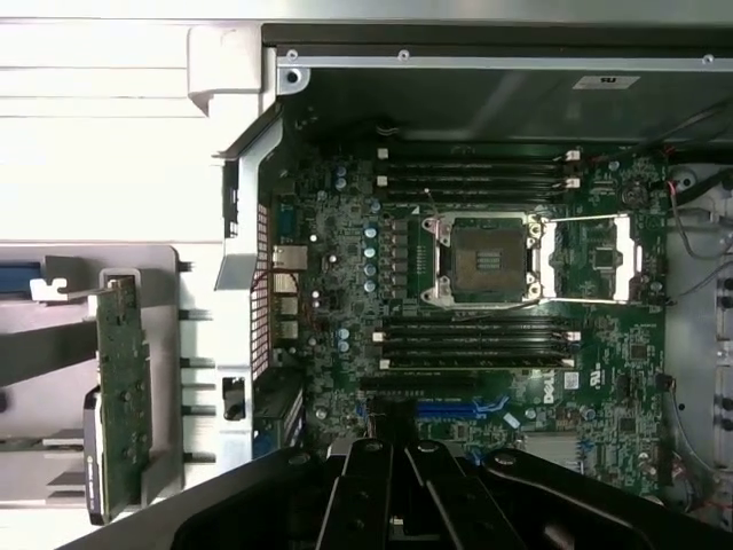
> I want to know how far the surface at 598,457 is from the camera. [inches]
14.0 in
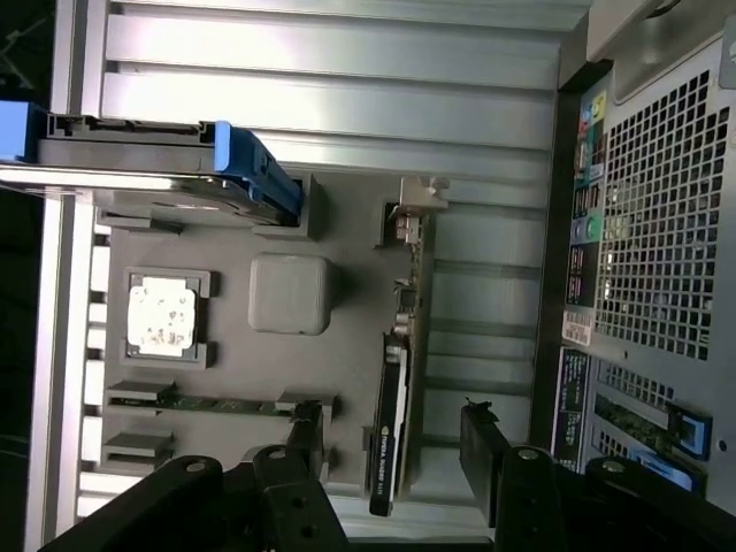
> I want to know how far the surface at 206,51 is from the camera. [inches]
12.1 in
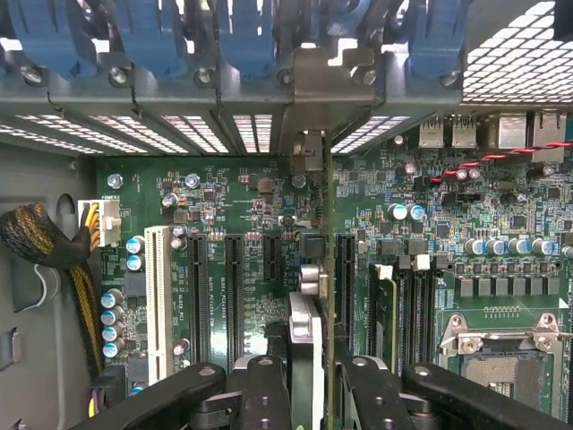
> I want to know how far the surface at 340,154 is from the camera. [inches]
7.5 in
